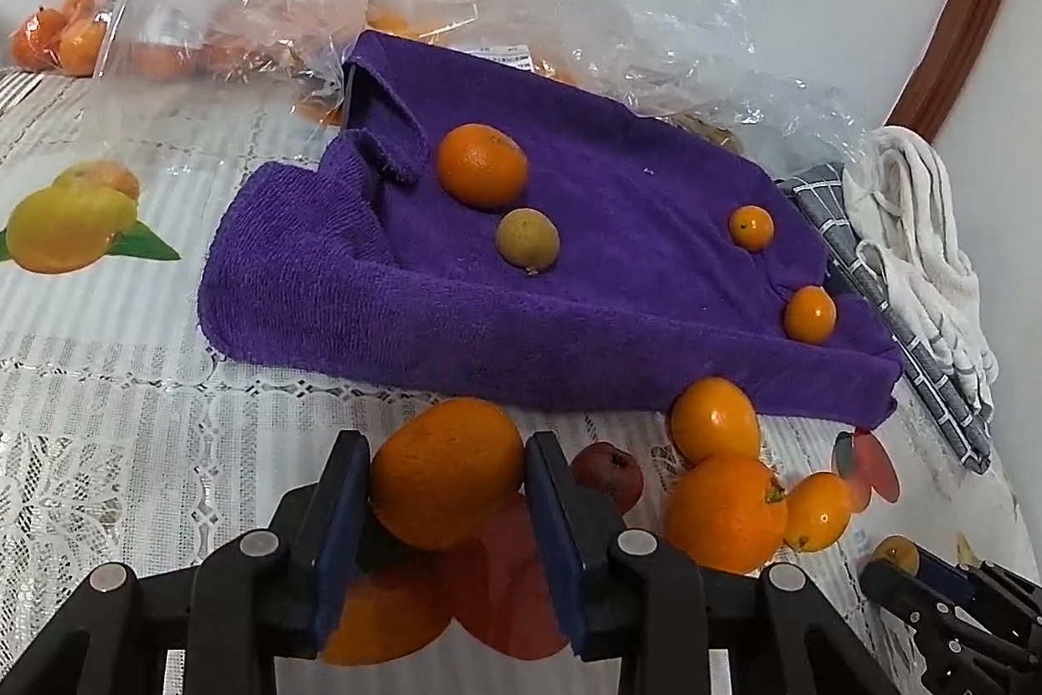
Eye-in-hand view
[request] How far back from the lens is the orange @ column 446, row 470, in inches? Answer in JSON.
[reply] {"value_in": 4.3}
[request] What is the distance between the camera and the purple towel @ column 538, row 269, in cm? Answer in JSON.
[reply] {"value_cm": 20.4}
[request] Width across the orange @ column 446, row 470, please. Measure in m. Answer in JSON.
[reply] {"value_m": 0.039}
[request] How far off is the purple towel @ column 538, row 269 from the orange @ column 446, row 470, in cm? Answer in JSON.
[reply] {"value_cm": 11.5}
